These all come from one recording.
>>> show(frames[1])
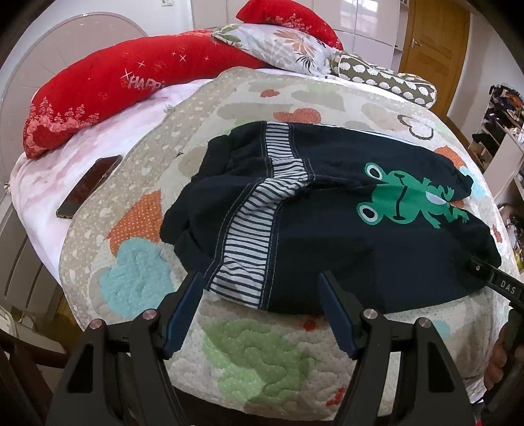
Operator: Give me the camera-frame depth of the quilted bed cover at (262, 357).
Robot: 0.132m
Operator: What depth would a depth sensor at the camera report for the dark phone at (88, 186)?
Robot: 0.253m
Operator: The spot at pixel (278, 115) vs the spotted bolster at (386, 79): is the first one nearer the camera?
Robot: Yes
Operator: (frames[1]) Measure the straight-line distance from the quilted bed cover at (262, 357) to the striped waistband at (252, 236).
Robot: 0.107m
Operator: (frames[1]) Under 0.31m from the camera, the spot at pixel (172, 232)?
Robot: Yes
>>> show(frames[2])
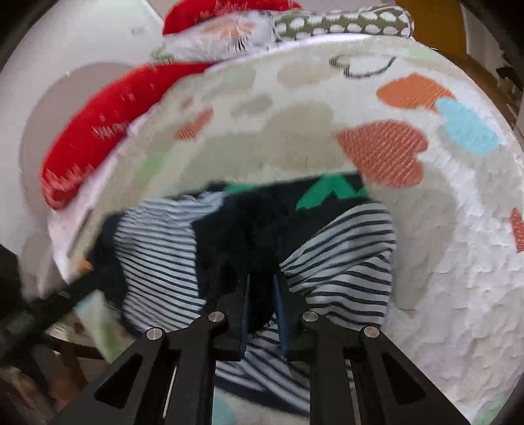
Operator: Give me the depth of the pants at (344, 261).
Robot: 0.102m
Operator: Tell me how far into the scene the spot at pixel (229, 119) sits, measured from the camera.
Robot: 0.266m
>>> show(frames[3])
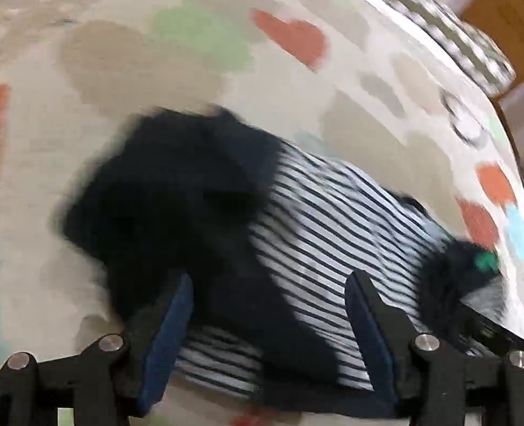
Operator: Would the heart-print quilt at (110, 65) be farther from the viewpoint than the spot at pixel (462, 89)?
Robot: No
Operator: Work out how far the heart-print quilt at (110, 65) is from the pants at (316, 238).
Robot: 0.177m
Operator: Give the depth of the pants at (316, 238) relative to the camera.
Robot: 0.184m
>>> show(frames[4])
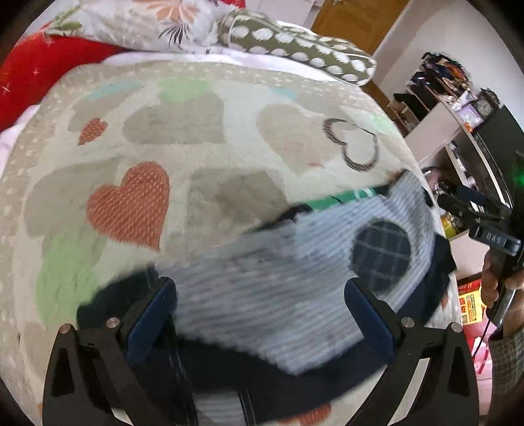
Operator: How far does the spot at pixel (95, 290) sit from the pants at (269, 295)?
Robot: 0.147m
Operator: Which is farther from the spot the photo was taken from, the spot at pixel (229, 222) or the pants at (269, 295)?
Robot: The spot at pixel (229, 222)
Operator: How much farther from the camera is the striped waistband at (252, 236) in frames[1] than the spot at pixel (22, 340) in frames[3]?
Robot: 0.072m
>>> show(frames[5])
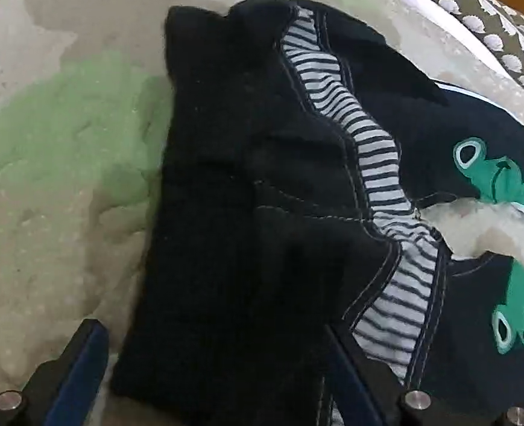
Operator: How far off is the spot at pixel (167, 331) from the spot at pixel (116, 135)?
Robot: 0.082m
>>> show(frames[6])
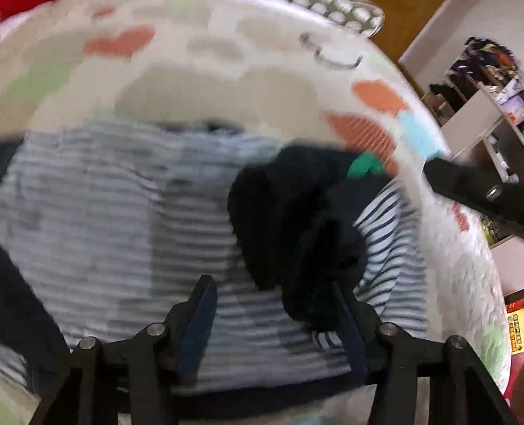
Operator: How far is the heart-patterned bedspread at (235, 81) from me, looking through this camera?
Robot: 0.211m
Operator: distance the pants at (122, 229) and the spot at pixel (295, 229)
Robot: 0.089m
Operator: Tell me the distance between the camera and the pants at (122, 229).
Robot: 0.116m
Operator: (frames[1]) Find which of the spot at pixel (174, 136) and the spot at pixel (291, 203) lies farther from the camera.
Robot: The spot at pixel (174, 136)
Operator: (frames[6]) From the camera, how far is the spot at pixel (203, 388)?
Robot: 0.089m
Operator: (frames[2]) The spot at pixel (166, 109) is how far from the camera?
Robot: 0.438m
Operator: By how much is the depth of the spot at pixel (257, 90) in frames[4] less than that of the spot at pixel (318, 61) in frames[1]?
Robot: 0.266m
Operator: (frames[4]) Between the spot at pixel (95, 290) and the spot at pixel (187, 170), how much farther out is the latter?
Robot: 0.066m
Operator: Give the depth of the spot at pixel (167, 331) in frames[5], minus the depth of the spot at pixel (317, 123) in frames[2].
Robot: -0.078m
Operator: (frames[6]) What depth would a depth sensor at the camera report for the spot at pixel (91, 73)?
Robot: 0.165m
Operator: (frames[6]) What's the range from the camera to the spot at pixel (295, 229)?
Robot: 0.115m
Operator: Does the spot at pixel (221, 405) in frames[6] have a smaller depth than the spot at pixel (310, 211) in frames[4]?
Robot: Yes
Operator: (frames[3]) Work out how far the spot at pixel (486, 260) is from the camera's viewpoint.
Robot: 0.236m
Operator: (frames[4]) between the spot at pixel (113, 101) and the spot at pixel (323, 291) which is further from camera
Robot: The spot at pixel (113, 101)
